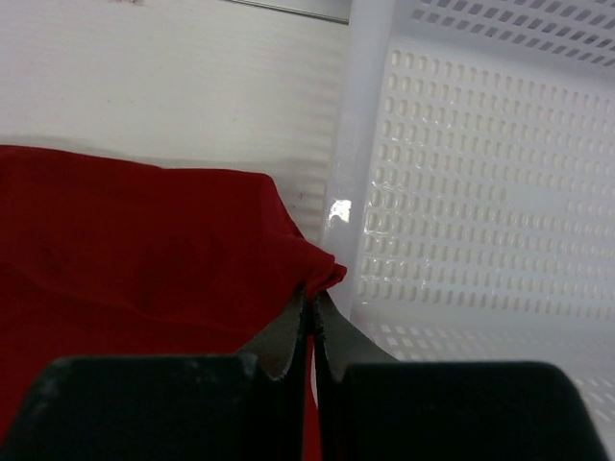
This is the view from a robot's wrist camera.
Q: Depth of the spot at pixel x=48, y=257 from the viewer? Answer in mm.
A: 221 mm
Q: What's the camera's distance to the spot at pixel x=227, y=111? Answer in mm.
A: 239 mm
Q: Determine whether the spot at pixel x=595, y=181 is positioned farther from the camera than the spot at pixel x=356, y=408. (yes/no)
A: yes
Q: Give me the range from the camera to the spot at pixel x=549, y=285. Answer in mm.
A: 288 mm
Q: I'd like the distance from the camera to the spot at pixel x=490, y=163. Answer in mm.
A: 270 mm
